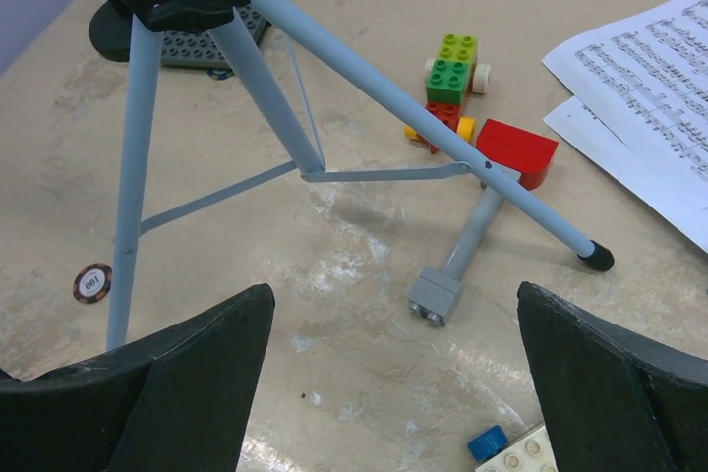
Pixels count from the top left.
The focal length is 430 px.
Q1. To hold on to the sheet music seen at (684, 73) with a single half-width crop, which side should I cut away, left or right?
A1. left

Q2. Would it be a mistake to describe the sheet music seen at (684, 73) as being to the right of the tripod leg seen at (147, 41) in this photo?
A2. no

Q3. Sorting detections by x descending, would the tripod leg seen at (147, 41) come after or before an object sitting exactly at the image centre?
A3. after

